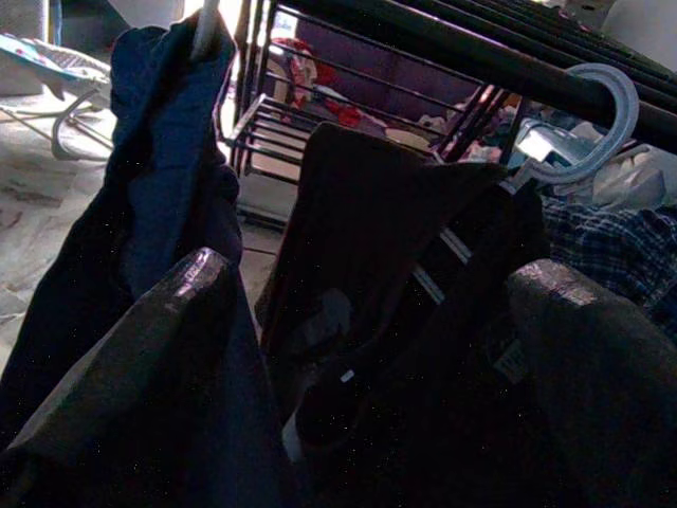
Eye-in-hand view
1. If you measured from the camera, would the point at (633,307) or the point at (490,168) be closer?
the point at (633,307)
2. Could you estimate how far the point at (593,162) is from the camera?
26 cm
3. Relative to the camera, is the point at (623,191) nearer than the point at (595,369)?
no
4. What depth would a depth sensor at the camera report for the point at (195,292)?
8 cm
